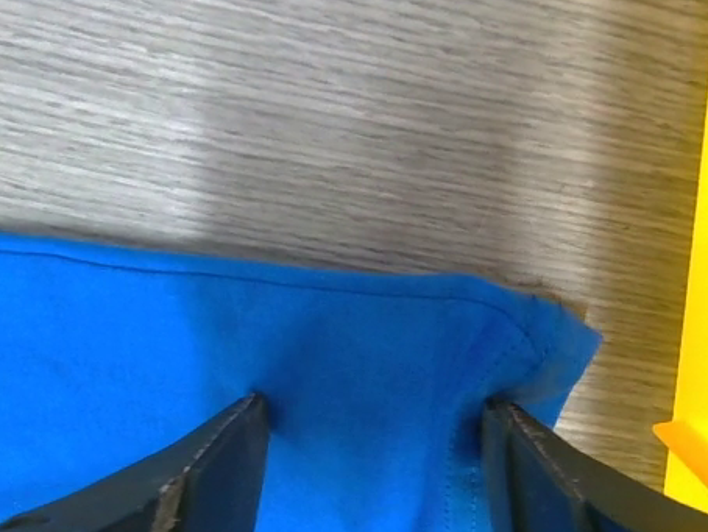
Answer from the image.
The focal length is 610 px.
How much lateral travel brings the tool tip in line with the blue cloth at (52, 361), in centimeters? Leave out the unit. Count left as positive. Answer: 7.6
